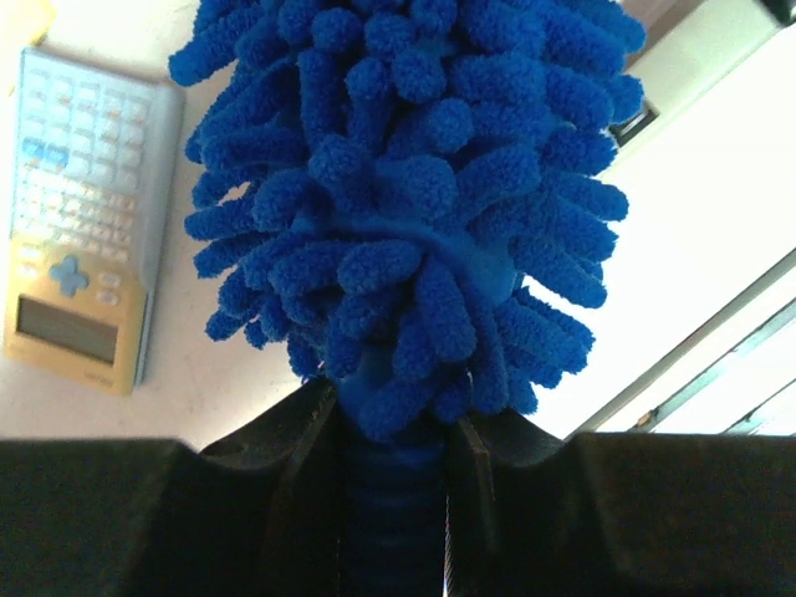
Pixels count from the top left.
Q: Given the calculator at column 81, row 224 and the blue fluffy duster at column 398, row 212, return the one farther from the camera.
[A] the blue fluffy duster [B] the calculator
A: B
